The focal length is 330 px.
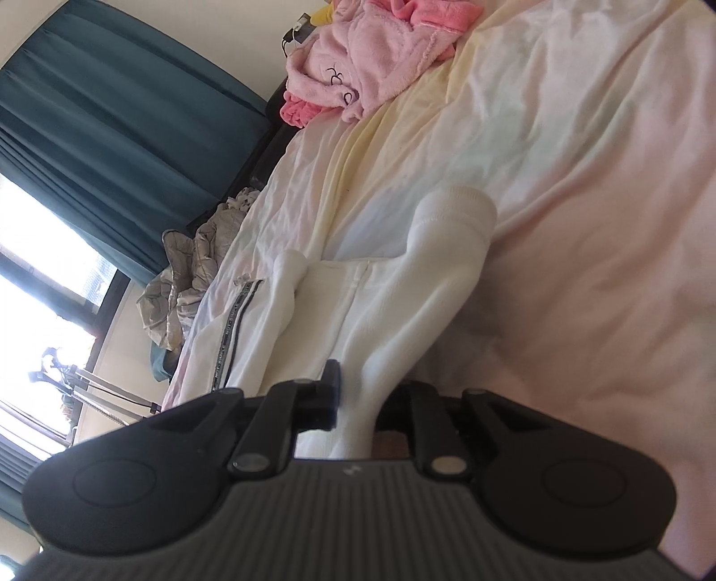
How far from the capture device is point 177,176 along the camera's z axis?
146.0cm

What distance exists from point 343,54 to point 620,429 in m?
0.628

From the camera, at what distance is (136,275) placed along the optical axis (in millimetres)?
1375

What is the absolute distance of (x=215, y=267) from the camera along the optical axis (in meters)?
1.158

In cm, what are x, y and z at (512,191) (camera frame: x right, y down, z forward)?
(10.1, -6.1, 18.5)

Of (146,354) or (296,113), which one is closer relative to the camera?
(296,113)

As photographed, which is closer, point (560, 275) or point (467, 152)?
point (560, 275)

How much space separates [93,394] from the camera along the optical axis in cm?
112.4

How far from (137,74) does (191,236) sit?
1.046 meters

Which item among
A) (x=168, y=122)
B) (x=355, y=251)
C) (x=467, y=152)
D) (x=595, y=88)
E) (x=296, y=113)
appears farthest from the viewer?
(x=168, y=122)

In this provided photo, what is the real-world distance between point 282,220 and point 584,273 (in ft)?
1.486

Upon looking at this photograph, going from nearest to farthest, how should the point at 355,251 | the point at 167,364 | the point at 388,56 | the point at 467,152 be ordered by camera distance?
the point at 467,152 → the point at 355,251 → the point at 388,56 → the point at 167,364

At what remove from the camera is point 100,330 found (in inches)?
55.64

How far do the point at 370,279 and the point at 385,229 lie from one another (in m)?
0.064

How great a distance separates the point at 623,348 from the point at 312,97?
0.704 metres

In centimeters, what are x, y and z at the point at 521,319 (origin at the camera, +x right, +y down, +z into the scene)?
(8.2, 1.5, 14.6)

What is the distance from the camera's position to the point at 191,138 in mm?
1521

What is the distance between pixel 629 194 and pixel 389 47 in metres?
0.413

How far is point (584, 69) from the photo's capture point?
147 millimetres

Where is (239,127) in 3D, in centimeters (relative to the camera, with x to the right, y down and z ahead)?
(-63.3, -91.2, 167.3)

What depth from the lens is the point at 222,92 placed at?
5.226 feet

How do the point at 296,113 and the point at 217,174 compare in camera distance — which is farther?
the point at 217,174

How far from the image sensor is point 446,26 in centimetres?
31.2
